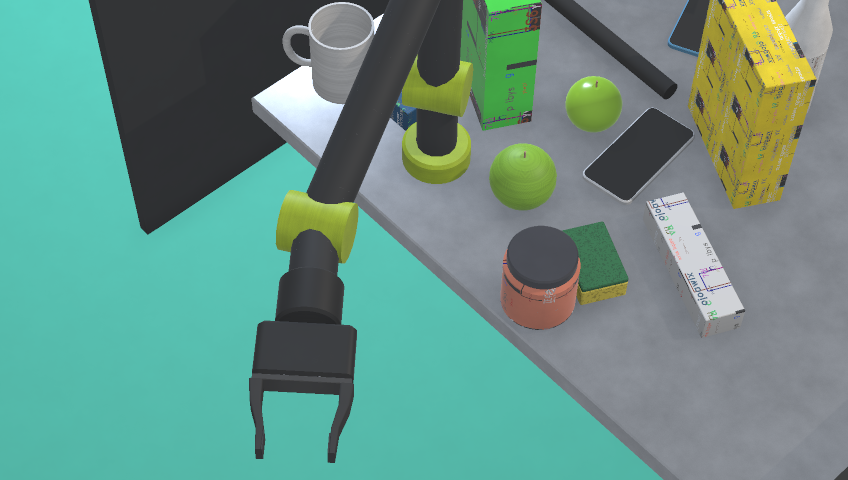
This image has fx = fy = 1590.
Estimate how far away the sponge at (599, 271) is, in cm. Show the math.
True size: about 9.3 cm
Edges: (588, 224), (605, 298)
Size in pixels = sqrt((605 - 588)^2 + (298 - 224)^2) = 76 px
Distance from the camera = focal length * true size / size in pixels = 1590 * 9.3 / 76 = 194.6 cm
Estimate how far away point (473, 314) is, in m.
2.595
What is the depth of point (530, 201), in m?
1.881
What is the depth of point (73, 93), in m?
2.875
